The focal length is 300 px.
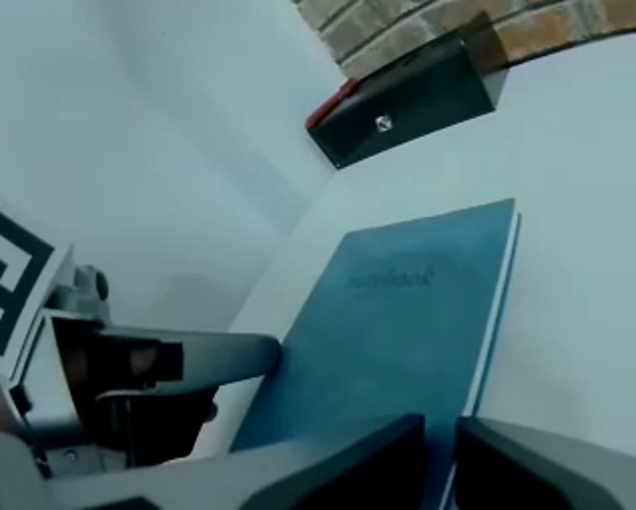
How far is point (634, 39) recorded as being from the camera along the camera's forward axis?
0.166 metres

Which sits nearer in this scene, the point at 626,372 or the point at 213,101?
the point at 626,372

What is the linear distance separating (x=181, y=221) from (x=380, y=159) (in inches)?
9.44

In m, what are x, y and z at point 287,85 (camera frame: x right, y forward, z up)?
(-0.055, 0.429, 0.240)

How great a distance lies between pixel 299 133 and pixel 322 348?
351 millimetres

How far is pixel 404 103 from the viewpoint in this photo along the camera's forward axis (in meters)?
0.303

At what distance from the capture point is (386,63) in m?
0.416

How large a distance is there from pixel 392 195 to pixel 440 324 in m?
0.164

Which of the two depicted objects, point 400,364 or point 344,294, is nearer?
point 400,364

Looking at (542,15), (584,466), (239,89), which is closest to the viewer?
(584,466)

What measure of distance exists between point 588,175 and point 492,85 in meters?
0.187

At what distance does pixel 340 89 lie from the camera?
0.451m

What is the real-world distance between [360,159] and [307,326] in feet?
0.902

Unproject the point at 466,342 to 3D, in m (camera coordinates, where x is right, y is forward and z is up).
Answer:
(0.061, 0.115, -0.038)

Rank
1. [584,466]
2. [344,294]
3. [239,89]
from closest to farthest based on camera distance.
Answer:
1. [584,466]
2. [344,294]
3. [239,89]

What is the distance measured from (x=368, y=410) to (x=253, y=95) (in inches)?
16.05

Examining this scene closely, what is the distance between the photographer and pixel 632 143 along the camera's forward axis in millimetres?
107

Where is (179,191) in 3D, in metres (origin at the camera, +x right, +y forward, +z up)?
(-0.161, 0.364, 0.071)

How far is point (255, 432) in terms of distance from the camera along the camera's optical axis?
0.177 m

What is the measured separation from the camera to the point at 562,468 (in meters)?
0.046

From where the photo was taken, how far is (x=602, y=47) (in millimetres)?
196

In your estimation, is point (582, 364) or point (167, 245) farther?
point (167, 245)

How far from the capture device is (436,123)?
29.7cm
